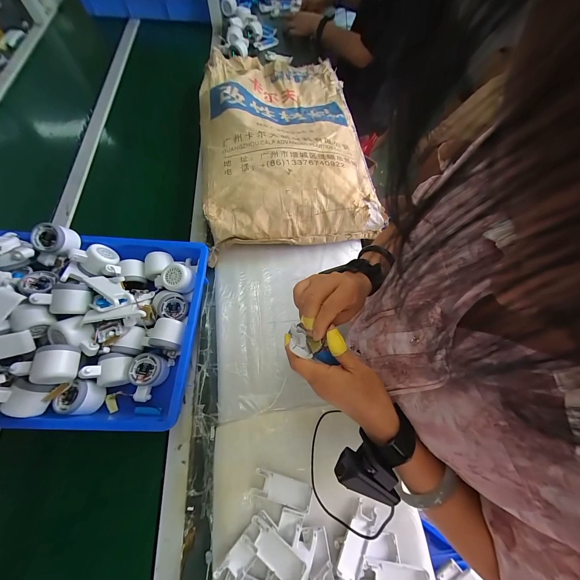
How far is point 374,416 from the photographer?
0.262 metres

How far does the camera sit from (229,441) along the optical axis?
446 mm

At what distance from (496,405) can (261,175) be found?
57.0 centimetres

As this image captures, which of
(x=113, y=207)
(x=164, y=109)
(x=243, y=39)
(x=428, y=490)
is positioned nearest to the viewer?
(x=428, y=490)

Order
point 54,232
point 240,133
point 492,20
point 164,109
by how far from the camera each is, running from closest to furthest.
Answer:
1. point 54,232
2. point 240,133
3. point 164,109
4. point 492,20

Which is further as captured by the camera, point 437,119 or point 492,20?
point 437,119

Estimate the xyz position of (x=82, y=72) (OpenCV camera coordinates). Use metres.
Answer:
(-0.860, -0.904, 1.020)

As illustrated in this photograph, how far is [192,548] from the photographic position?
1.311 ft

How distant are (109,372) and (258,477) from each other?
12.92 inches

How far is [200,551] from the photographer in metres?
0.400

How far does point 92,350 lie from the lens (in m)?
0.452

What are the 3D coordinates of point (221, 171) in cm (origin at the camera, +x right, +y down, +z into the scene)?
(-16.6, -28.7, 59.3)

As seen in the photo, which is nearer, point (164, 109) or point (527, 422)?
point (527, 422)

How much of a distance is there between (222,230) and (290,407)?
0.404 m

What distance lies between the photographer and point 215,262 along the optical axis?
595 millimetres

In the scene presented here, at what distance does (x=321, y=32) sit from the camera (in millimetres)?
1027

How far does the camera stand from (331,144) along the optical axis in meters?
0.656

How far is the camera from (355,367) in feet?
0.913

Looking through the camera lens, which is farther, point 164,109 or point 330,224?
point 164,109

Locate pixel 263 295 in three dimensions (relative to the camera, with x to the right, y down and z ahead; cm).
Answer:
(-6.1, 1.4, 58.0)

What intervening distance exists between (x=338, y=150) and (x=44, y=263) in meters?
0.716

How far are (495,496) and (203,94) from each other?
1.037 meters

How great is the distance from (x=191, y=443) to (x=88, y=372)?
22.3 centimetres
